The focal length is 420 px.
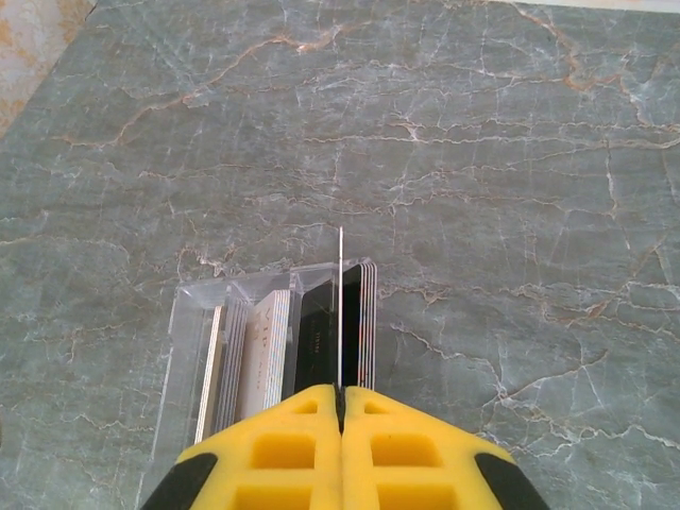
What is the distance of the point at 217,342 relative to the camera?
0.17 meters

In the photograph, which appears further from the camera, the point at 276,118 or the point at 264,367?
the point at 276,118

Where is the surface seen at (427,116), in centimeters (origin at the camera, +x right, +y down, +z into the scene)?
(4.8, -7.7, 23.7)

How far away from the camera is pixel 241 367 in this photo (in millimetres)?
165

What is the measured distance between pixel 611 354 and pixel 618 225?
5.7 cm

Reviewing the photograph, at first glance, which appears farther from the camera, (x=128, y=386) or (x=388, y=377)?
(x=128, y=386)

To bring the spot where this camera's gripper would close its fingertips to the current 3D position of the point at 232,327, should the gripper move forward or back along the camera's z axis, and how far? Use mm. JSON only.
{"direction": "forward", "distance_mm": 79}

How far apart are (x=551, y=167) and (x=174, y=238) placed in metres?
0.22

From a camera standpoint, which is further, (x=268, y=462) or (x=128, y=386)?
(x=128, y=386)

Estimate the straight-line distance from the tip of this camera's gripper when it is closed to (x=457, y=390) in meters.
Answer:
0.10

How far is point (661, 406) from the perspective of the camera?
15.6 centimetres

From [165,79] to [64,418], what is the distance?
0.25 metres

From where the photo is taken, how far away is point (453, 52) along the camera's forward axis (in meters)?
0.25

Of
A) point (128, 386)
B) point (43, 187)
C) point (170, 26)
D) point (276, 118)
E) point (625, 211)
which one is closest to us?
point (625, 211)

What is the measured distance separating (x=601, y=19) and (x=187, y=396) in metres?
0.30

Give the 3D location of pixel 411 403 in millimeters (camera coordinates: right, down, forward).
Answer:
(30, 68, 185)

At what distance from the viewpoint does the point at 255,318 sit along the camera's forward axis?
17.3 cm

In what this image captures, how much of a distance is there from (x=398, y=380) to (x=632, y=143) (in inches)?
6.16

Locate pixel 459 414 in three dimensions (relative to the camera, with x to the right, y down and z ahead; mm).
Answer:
(49, 70, 177)

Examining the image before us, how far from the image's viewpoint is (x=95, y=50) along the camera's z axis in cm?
38.0

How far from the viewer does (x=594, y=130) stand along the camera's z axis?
0.20 meters

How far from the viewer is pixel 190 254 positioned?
25.7cm

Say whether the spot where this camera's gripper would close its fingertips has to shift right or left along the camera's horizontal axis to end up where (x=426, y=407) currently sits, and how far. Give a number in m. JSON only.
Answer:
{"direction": "right", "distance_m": 0.036}

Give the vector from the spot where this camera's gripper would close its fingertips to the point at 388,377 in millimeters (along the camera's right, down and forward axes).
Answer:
(20, 23, 99)

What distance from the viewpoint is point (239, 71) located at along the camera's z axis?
0.30 metres

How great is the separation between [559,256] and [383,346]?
0.09 metres

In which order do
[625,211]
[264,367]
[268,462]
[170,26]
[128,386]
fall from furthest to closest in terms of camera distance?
[170,26] → [128,386] → [625,211] → [264,367] → [268,462]
